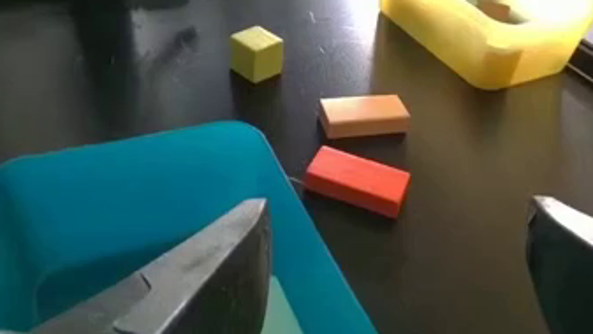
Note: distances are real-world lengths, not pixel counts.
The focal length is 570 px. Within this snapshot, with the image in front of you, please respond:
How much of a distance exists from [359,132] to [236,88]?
10.3 cm

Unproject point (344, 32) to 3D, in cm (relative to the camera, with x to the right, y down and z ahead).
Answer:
(4.5, -12.5, 52.2)

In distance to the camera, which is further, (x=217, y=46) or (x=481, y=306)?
(x=217, y=46)

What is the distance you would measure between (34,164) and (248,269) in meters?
0.212

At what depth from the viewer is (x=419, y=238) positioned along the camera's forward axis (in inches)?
13.39

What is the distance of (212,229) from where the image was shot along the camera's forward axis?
92 mm

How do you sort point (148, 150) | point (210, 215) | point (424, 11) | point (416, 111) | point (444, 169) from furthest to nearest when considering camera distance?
point (424, 11) → point (416, 111) → point (444, 169) → point (210, 215) → point (148, 150)

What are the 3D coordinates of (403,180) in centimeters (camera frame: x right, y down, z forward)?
(6.7, 0.8, 35.1)

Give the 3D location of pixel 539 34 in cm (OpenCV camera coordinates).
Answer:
(19.6, -10.7, 43.8)

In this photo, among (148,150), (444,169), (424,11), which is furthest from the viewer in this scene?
(424,11)

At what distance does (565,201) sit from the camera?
1.224 feet

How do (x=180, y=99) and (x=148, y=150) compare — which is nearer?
(x=148, y=150)

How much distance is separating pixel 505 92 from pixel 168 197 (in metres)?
0.302

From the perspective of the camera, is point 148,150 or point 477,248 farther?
point 477,248

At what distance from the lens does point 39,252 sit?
0.295 m

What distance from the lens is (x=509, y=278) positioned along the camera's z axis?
322 mm

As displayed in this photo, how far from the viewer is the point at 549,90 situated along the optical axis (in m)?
0.477

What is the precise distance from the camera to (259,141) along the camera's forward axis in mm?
301

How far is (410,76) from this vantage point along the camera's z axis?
473 mm

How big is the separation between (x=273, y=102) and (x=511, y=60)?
0.194m

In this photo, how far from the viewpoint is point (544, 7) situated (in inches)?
20.02

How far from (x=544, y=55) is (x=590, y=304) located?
0.433m

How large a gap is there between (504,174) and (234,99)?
7.95 inches
